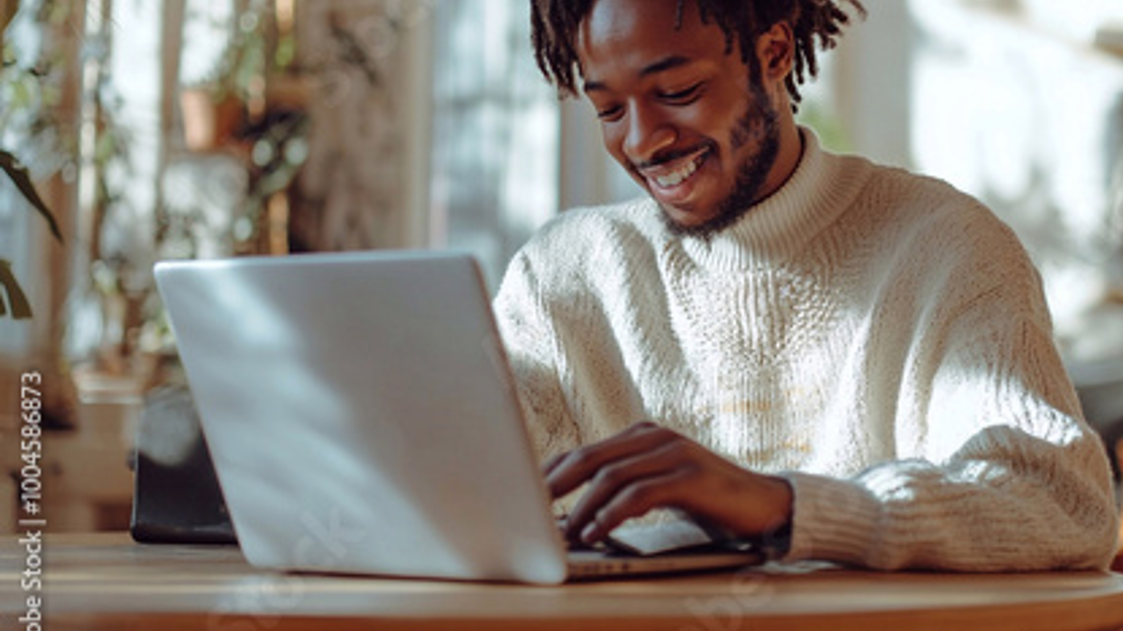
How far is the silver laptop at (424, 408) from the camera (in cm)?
106.1
